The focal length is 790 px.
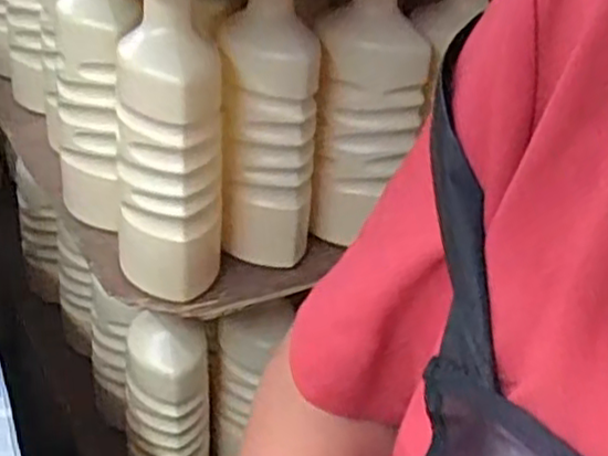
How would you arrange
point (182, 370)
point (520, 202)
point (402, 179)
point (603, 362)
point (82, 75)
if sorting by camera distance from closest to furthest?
point (603, 362) < point (520, 202) < point (402, 179) < point (82, 75) < point (182, 370)

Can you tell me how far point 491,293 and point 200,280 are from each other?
35.9cm

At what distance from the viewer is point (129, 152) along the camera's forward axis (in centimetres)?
52.0

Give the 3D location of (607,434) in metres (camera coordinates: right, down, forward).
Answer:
(0.078, 0.053, 0.207)

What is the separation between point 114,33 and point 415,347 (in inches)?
13.06

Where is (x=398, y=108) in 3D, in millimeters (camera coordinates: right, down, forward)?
(69, -87, 585)

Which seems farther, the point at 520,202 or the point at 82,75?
the point at 82,75

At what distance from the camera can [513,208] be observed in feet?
0.767

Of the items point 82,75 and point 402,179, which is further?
point 82,75

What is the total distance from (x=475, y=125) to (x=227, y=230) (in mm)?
370

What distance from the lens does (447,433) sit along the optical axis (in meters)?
0.245

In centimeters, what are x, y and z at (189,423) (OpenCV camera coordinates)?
(-9.9, 16.9, 68.3)

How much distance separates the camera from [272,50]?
0.519 metres

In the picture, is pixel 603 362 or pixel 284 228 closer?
pixel 603 362

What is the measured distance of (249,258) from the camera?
620 millimetres

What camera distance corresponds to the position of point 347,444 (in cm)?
32.0

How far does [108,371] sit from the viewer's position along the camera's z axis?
790 millimetres

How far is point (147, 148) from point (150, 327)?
0.673 ft

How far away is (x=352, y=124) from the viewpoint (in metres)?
0.579

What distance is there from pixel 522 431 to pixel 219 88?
1.128 ft

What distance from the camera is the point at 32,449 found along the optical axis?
2.902ft

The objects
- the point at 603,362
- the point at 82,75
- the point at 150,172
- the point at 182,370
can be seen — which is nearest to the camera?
the point at 603,362

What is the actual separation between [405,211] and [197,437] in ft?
1.501
